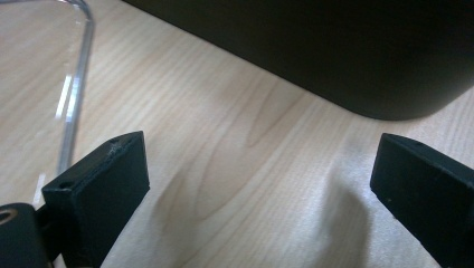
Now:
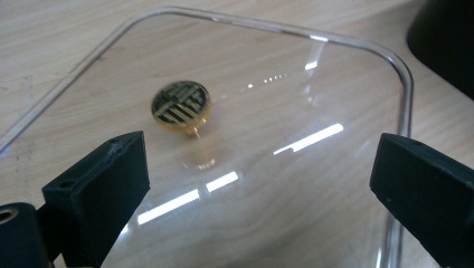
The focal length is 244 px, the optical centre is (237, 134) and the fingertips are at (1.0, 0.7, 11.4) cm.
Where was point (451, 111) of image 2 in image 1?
[135, 33]
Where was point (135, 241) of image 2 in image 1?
out of view
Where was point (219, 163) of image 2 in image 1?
out of view
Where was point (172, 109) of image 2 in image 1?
out of view
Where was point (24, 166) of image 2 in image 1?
out of view
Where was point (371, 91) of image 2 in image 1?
[53, 43]
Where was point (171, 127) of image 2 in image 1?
out of view
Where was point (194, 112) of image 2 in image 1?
out of view
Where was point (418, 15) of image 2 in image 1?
out of view
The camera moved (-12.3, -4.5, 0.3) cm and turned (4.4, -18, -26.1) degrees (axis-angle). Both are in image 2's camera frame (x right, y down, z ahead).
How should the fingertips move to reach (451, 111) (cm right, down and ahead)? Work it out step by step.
Match in image 1: (135, 33)
Lens distortion: small
Without the rotation = (135, 33) rotated by (-4.4, 18, 26.1) degrees = (262, 43)
Disparity in x = 262 − 451 = -189 px
Pixels from centre = 262 − 237 = 25 px
Depth = (focal length × move right − pixels from centre × move ahead) ÷ disparity = (244 × (-12.3) − 25 × 0.3) ÷ (-189) = (-3001.2 − 7.5) ÷ (-189) = -3008.7 ÷ (-189) = 15.9 cm
Right of the camera ≈ 14.1 cm
Down from the camera ≈ -1.5 cm
Offset = (right, down, depth) − fingertips = (14.1, -1.5, 15.9) − (1.0, 0.7, 11.4) = (13.1, -2.2, 4.5) cm
Between the fingers? no
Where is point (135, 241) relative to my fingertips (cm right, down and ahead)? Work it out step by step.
Match in image 1: out of view, so can't triangulate
Estimated depth ≈ 12.8 cm
Right of the camera = (x − centre x) × depth ÷ focal length = (135 − 237) × 12.8 ÷ 244 = -5.4 cm
Down from the camera = (y − centre y) × depth ÷ focal length = (241 − 134) × 12.8 ÷ 244 = 5.6 cm
Offset = (right, down, depth) − fingertips = (-5.4, 5.6, 12.8) − (1.0, 0.7, 11.4) = (-6.4, 4.9, 1.4) cm
Between the fingers? no
